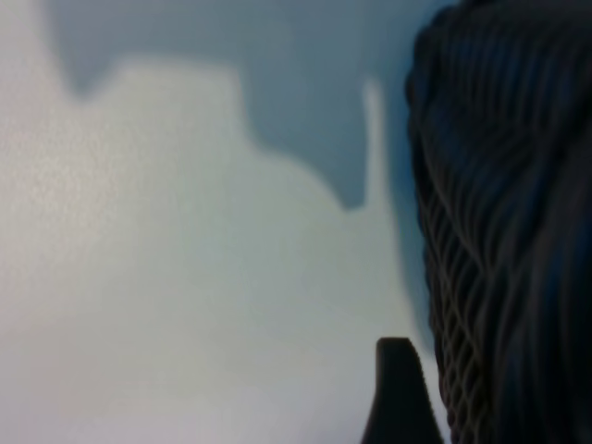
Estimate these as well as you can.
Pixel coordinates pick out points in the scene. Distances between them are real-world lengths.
Report the point-to-point distance between the spot at column 5, row 200 and the spot at column 1, row 308. No need to be exact. 4 cm.
Looking at this photo, is the spot at column 1, row 308 or the spot at column 6, row 85 farther from where the picture was taken? The spot at column 1, row 308.
Does the spot at column 5, row 200 fall at a range of less than 8 cm from the camera? (Y/N) N.
